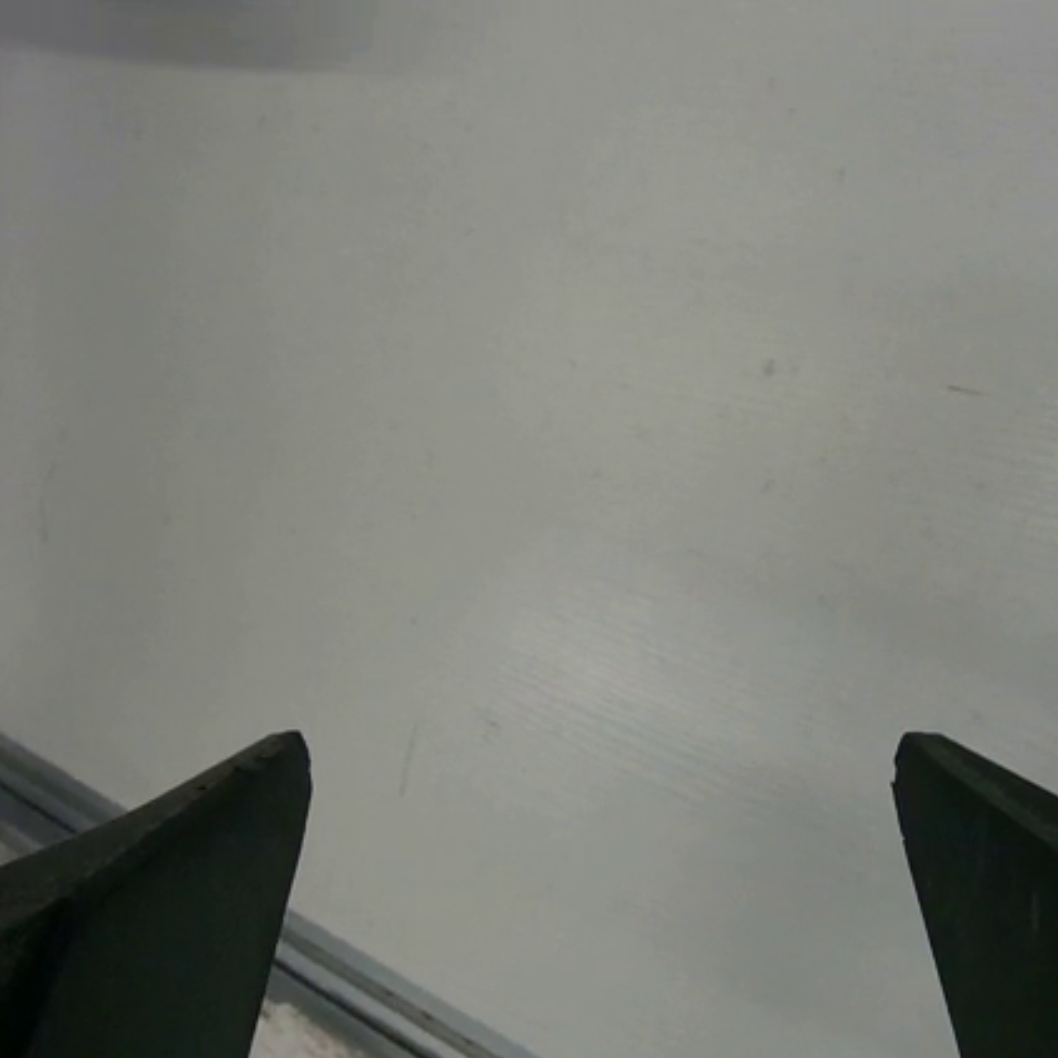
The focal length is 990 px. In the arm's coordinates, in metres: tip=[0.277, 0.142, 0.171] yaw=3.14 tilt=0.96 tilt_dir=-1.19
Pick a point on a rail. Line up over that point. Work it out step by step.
Rail: pixel (422, 1039)
Where the gripper would land: (878, 690)
Offset right in the image: about -0.186 m
Offset up in the image: about -0.146 m
Image right, in the arm's axes = (cos(yaw), sin(yaw)) = (cos(3.14), sin(3.14)) = (-1.000, 0.002)
Image up, in the arm's axes = (-sin(yaw), cos(yaw)) = (-0.002, -1.000)
Move = offset right * image right + offset up * image up = -0.186 * (-1.000, 0.002) + (-0.146) * (-0.002, -1.000) = (0.186, 0.146) m
New position = tip + move = (0.277, 0.142) + (0.186, 0.146) = (0.463, 0.288) m
Distance to move = sqrt(0.186^2 + 0.146^2) = 0.236 m
Lined up already (within 0.02 m)? 0.236 >= 0.02, so no
